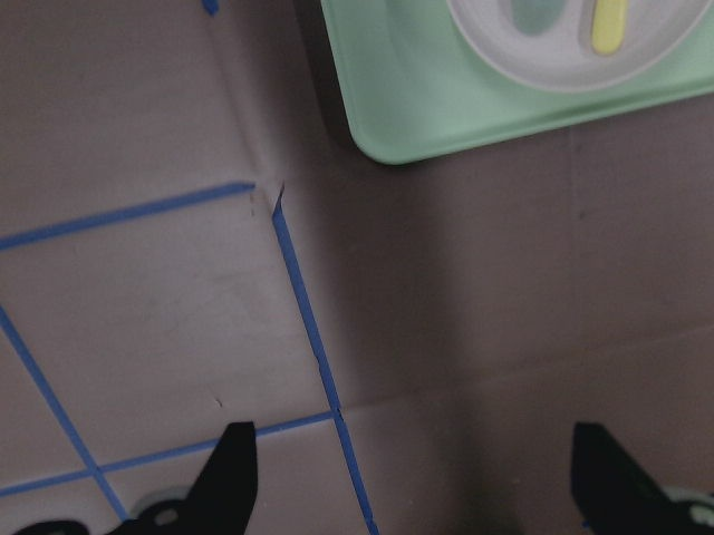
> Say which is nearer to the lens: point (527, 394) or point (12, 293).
point (12, 293)
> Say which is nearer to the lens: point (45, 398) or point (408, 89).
point (408, 89)
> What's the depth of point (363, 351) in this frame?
approx. 47.9 cm
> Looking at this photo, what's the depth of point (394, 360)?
approx. 48.6 cm
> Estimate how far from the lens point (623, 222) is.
approx. 44.9 cm
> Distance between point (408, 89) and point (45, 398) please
approx. 41.2 cm
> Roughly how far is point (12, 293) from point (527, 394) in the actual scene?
approx. 46.8 cm
